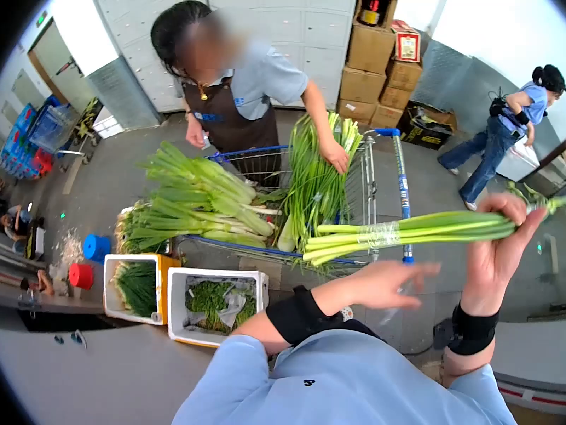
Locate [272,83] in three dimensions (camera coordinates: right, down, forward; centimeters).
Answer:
(-4.0, -39.5, 59.0)

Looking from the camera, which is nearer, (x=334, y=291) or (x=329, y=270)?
(x=334, y=291)

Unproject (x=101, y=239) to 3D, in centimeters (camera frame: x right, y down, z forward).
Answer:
(-160.9, 21.3, 141.5)

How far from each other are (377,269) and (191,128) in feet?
2.41

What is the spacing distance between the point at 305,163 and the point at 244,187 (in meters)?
0.35

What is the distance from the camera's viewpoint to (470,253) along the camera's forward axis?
183 millimetres

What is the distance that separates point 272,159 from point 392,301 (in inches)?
29.92

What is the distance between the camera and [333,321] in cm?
36.2

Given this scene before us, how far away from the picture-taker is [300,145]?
0.80 metres

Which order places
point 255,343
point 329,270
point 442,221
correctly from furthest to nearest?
point 329,270, point 255,343, point 442,221

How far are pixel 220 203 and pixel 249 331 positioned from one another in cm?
61.8

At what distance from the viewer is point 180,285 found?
1222 mm

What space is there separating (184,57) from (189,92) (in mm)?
202

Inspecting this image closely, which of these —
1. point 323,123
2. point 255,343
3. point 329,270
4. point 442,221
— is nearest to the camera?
point 442,221

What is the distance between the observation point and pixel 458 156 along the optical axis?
163.0cm

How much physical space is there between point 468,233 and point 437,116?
8.000 ft

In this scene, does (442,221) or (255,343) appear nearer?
(442,221)

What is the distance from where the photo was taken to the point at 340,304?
1.070 feet

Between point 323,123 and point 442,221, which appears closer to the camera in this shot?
point 442,221

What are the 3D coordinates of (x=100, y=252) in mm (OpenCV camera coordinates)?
(-1603, 320, 1375)

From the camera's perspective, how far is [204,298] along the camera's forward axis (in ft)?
4.32

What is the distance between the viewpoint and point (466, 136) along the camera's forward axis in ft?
5.96

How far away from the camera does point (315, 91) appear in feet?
2.19
